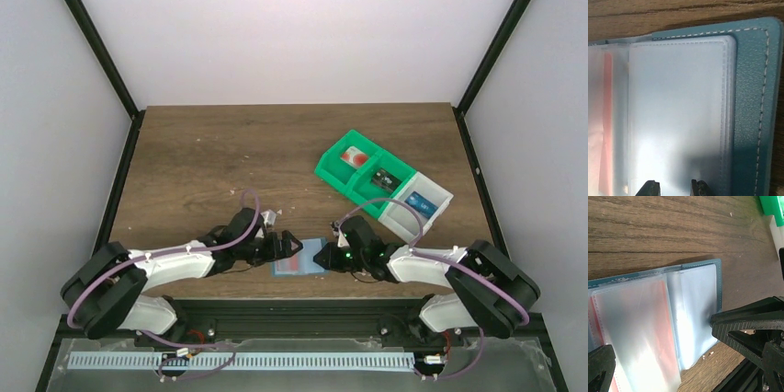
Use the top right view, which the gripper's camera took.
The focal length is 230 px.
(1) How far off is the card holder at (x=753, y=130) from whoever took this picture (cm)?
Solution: 7.7 cm
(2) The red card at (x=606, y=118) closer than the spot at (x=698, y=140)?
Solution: nope
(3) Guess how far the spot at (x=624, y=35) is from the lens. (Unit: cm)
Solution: 13.2 cm
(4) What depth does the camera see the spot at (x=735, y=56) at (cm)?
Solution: 7.8 cm
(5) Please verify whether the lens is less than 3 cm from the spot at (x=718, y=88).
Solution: nope
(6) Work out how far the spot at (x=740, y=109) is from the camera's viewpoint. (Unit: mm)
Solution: 79 mm
